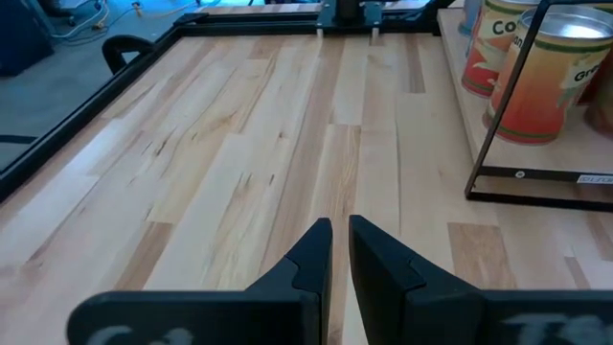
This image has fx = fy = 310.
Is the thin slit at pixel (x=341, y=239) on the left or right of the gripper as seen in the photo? right
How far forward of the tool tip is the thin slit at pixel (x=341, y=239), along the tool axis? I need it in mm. 152
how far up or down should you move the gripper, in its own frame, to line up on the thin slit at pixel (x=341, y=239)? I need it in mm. 97 down
